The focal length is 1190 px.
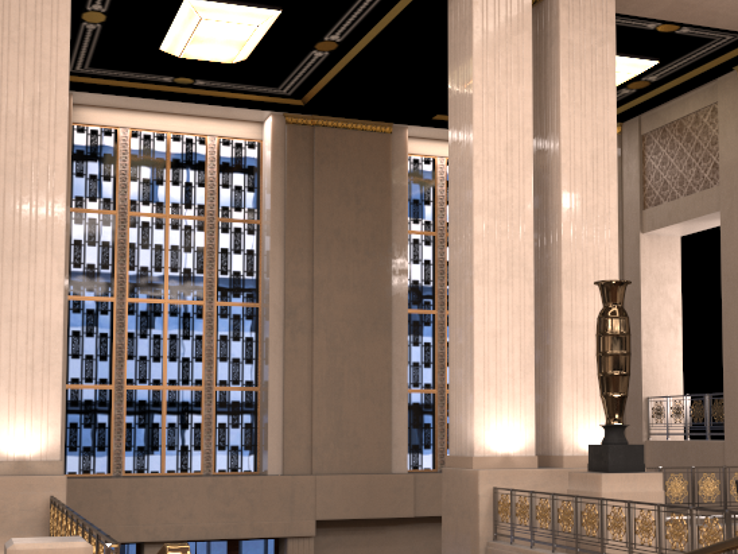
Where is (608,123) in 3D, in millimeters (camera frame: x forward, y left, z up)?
(13067, -2641, 1692)

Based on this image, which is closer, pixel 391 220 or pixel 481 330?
pixel 481 330

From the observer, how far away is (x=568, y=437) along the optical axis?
490 inches

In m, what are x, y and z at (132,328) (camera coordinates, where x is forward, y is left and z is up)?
(18.46, 3.61, -0.80)

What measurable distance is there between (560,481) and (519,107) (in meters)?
4.00

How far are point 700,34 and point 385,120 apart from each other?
5647 millimetres

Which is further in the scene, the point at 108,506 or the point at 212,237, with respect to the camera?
the point at 212,237

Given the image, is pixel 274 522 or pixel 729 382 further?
pixel 274 522

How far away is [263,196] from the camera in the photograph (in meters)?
19.3

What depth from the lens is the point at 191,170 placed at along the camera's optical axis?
1905 centimetres

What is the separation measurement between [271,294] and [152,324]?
6.15 ft

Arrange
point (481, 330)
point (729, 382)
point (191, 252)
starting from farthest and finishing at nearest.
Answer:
point (191, 252) → point (729, 382) → point (481, 330)

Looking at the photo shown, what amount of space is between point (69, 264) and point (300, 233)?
11.6ft

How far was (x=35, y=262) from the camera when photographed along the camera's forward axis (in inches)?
432

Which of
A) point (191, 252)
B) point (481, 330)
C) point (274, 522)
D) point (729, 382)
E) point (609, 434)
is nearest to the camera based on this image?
point (609, 434)

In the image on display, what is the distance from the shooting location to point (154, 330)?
1856 cm

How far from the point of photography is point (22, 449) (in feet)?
35.2

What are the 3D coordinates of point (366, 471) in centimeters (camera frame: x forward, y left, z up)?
(1866, 3, -307)

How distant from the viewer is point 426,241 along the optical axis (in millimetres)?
20171

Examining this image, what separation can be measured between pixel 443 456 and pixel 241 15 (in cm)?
844

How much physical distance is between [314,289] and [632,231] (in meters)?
5.13

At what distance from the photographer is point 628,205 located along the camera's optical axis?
1893 cm

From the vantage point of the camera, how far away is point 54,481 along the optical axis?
10.5m
